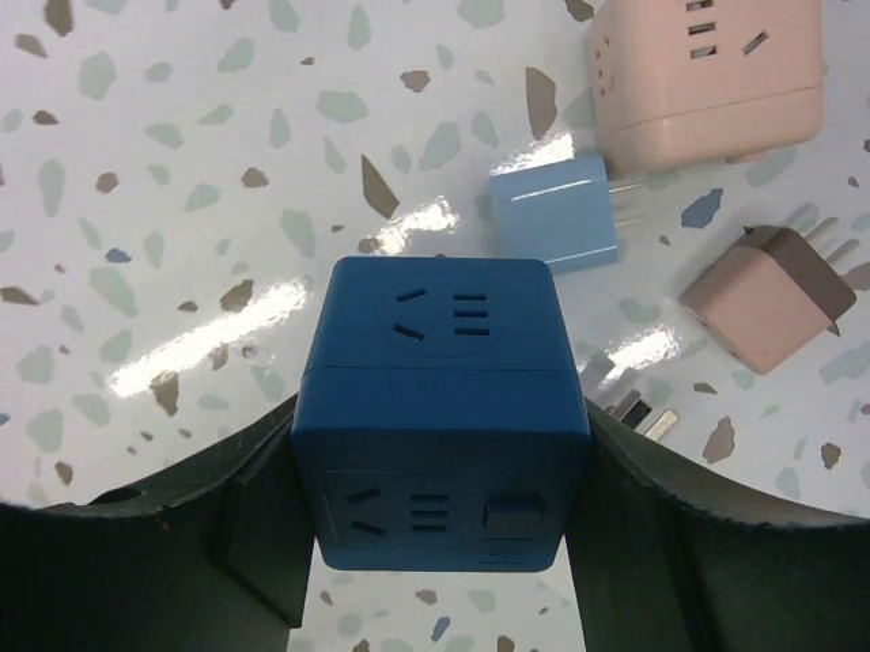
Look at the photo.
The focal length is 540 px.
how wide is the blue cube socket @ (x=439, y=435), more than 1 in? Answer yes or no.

Yes.

